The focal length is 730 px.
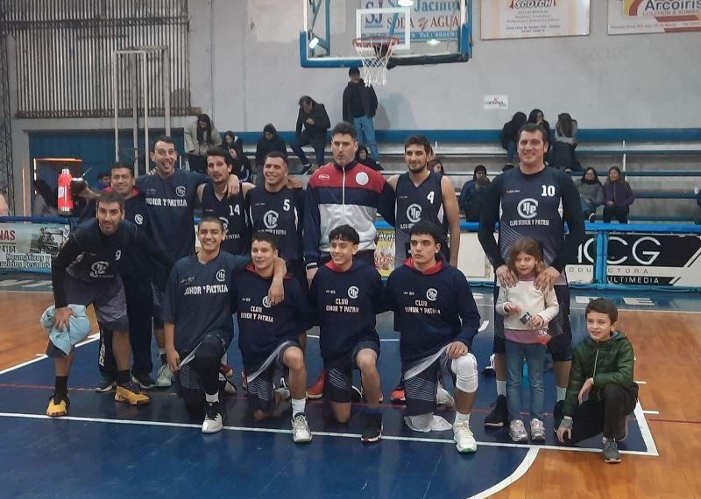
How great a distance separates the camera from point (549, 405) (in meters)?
5.62

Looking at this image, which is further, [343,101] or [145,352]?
[343,101]

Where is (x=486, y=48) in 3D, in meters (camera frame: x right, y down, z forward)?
(2.99, -4.41, 16.00)

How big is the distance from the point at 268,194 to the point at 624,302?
6618mm

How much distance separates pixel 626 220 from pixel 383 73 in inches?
215

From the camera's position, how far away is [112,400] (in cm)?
580

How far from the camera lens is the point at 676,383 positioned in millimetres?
6359

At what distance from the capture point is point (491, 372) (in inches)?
259

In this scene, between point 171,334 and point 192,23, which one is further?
point 192,23

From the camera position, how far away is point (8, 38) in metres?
18.4

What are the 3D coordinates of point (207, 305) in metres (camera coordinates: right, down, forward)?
(-1.05, 0.41, 5.36)

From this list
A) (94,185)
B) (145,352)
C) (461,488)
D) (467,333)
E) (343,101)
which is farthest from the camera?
(94,185)

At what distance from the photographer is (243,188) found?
19.8ft

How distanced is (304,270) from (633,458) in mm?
2825

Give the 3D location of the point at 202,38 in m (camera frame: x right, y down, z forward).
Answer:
(-3.52, -5.05, 17.42)

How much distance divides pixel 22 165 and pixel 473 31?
11.7 metres

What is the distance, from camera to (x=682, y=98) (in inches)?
602

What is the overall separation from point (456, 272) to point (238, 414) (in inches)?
76.5

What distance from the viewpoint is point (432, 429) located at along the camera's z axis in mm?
5039

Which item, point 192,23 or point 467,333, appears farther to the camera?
point 192,23

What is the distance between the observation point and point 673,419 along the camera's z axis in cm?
537

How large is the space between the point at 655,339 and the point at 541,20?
31.5 ft

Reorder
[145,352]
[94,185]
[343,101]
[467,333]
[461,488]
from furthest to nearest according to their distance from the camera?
[94,185] → [343,101] → [145,352] → [467,333] → [461,488]
